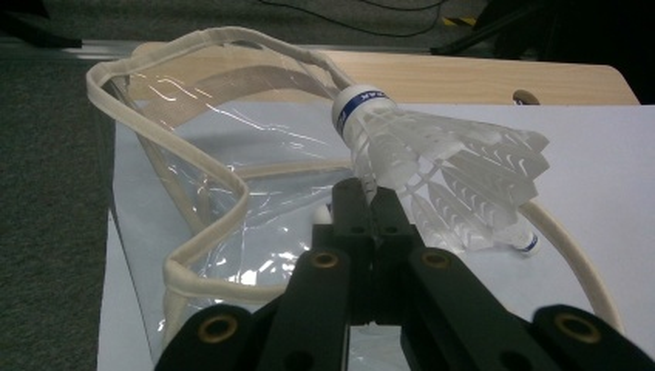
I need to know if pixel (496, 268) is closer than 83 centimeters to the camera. yes
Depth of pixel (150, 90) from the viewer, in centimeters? 25.5
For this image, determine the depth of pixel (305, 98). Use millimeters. 392
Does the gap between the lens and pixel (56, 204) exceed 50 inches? no
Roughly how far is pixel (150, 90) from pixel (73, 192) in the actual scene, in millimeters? 907
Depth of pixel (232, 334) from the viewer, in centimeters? 5.6
